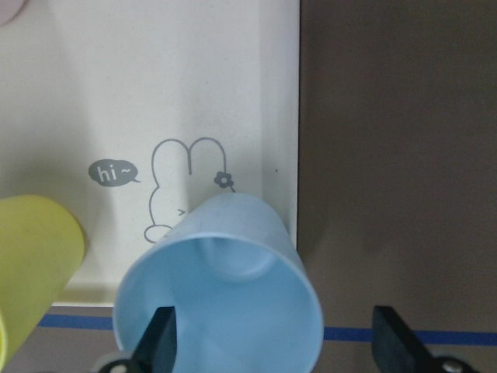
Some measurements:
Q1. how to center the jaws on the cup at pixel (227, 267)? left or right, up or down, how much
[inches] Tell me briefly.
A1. Slide 1.1 in to the left and 0.2 in up.

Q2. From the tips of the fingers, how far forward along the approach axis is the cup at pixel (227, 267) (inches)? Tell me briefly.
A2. Something like 2.2 in.

